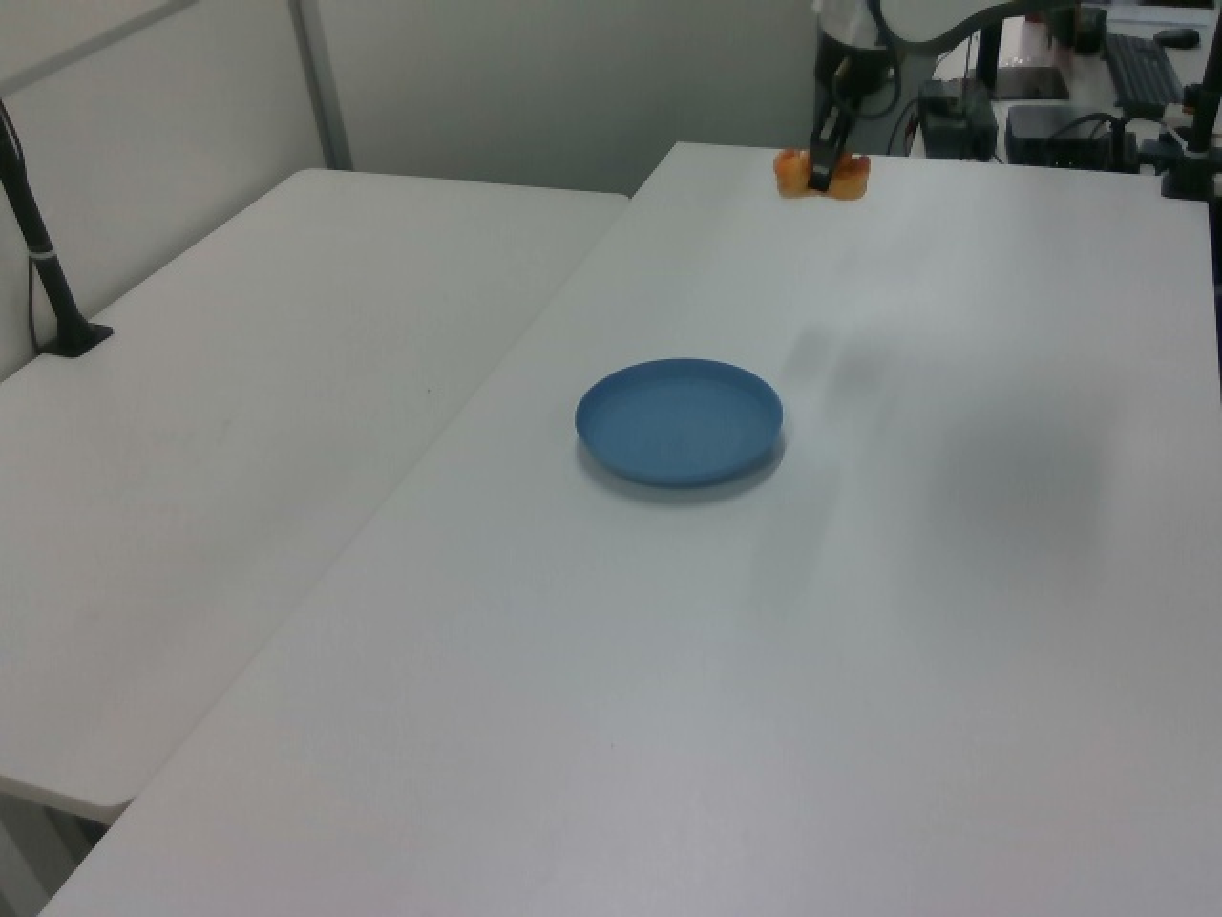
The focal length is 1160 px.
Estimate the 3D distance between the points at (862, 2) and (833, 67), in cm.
7.7
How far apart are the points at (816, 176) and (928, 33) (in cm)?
29.1
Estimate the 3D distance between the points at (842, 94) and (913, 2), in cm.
20.1
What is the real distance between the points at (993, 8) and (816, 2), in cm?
24.8
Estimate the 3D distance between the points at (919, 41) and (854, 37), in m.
0.139
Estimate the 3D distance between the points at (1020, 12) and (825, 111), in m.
0.267
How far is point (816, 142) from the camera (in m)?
1.195
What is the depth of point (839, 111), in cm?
119.0
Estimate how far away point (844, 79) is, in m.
1.163
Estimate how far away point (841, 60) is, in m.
1.153
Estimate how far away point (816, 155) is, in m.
1.236
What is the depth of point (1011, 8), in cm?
95.0
